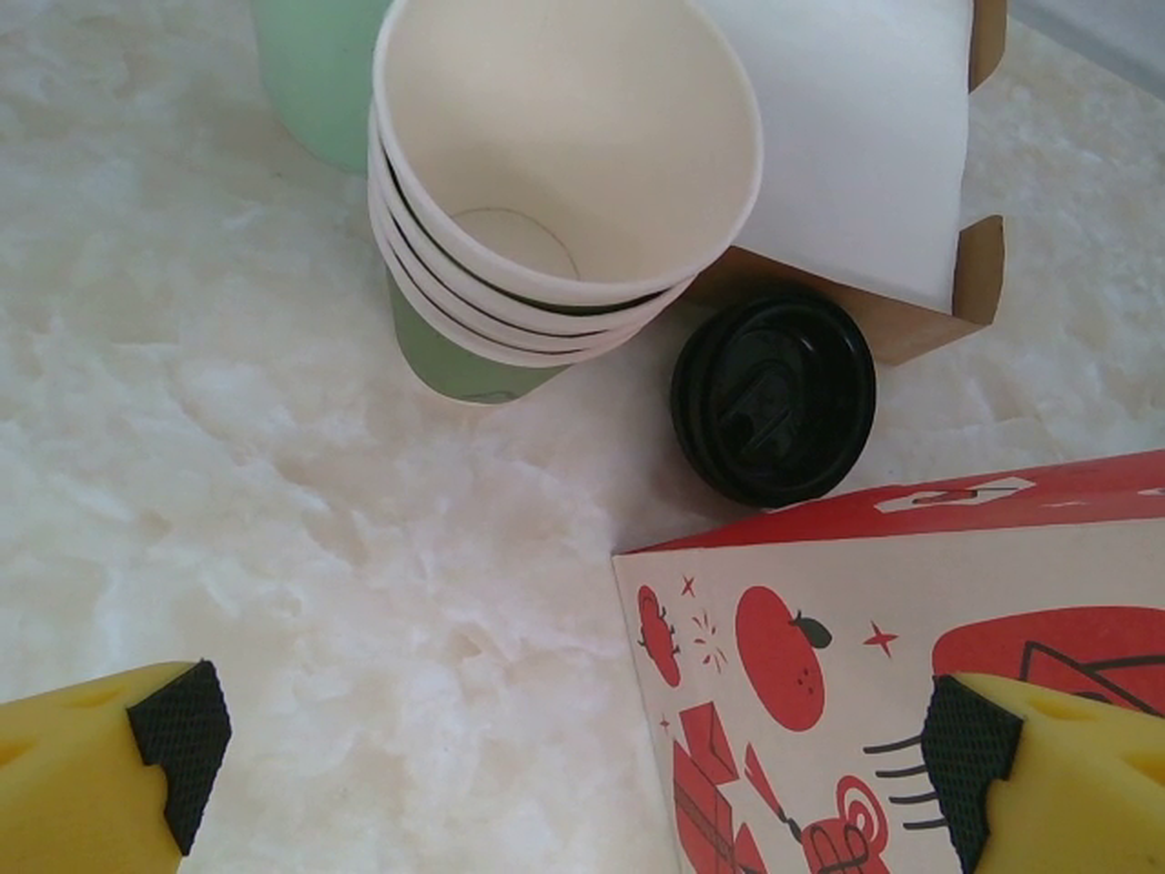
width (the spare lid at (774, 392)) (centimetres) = 9.4
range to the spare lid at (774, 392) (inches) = 12.2
